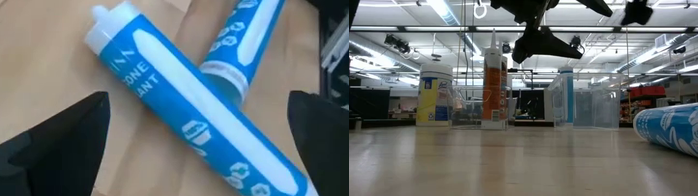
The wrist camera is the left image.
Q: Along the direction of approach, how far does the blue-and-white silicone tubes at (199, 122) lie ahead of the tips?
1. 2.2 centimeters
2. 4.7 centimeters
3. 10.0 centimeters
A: 3
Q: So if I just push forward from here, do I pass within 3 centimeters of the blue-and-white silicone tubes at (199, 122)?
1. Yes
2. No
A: 2
